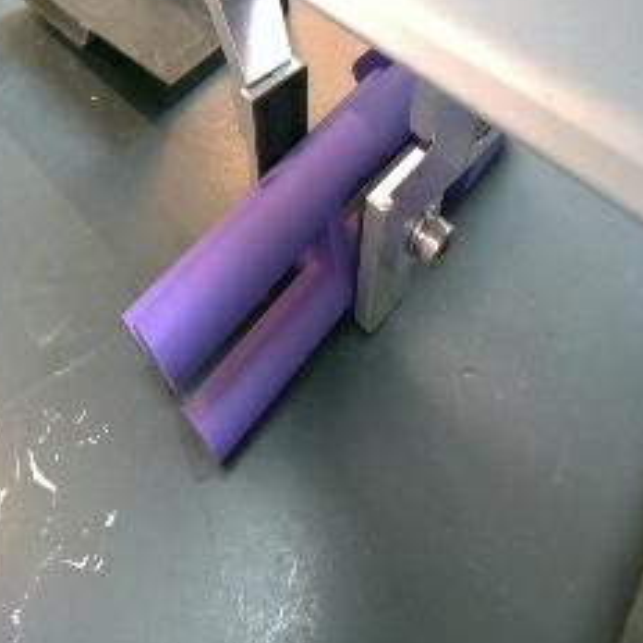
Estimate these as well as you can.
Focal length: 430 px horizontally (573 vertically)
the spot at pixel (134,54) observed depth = 18.6 cm
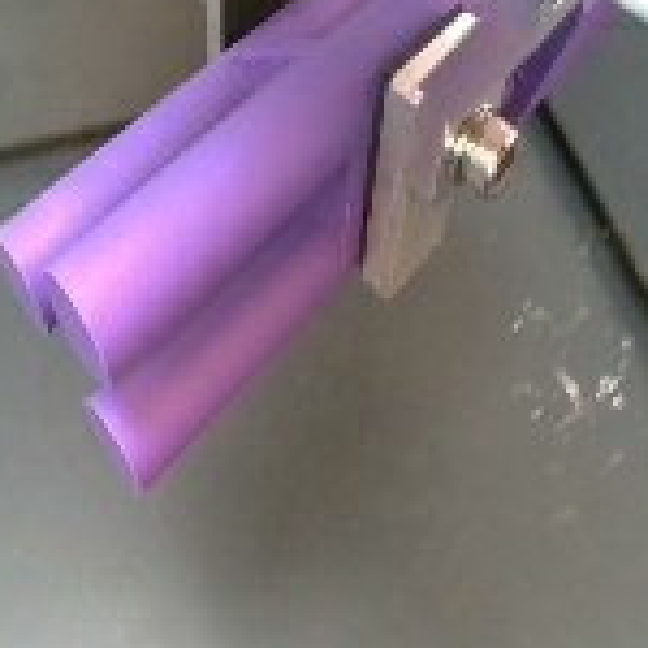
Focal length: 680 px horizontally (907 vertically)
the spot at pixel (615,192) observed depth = 27.1 cm
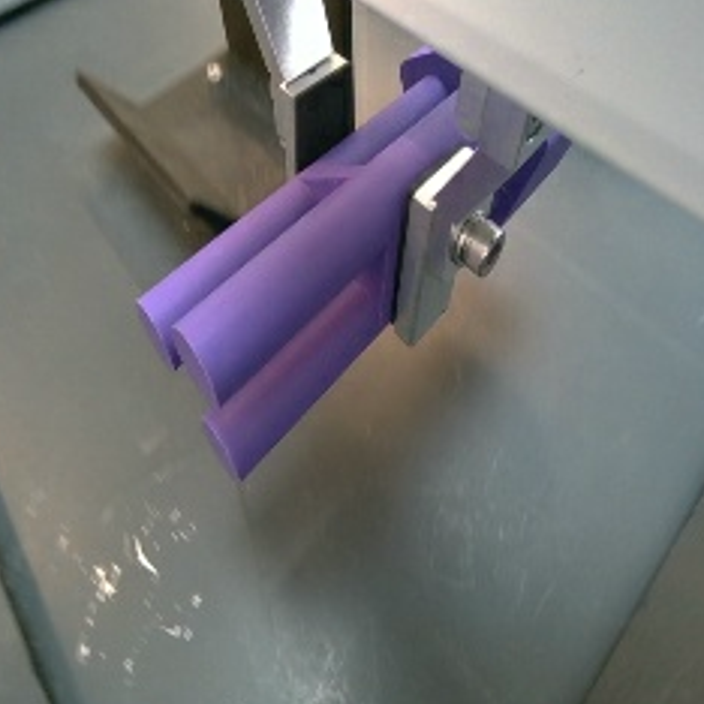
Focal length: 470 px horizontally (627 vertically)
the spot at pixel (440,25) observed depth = 7.9 cm
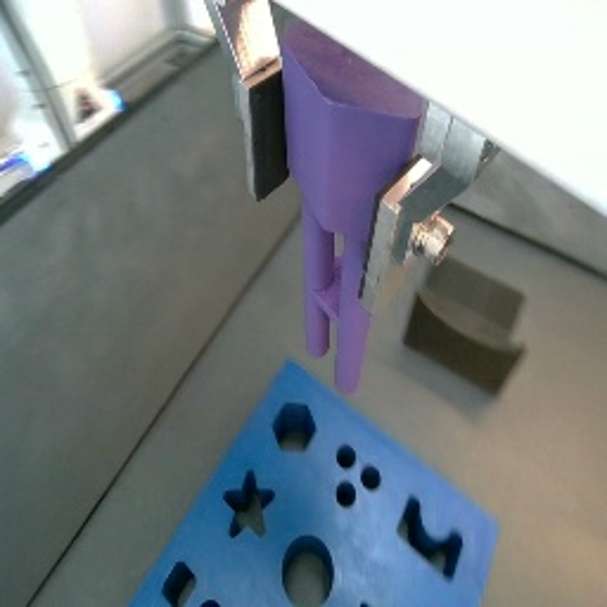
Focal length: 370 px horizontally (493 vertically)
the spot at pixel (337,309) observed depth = 20.1 cm
